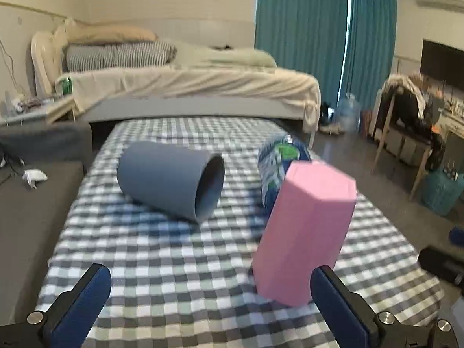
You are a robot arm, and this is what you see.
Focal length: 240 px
Assess: is the grey cup near (172, 184) too wide for a finger spread of 0.039m? -> yes
What is the depth of the grey cup near (172, 184) relative to the pink hexagonal cup near (304, 233), as seen from the camera: closer or farther? -> farther
hey, in this photo is the pink hexagonal cup near (304, 233) on the left or right side of the grey cup near (172, 184)? -> right
